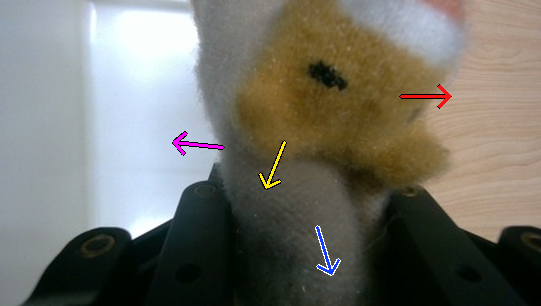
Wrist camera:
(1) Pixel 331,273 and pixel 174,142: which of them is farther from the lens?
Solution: Pixel 174,142.
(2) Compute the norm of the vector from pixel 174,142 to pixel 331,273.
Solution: About 197 millimeters.
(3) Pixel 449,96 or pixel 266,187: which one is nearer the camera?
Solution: Pixel 266,187.
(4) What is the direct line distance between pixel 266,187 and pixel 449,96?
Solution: About 300 millimeters.
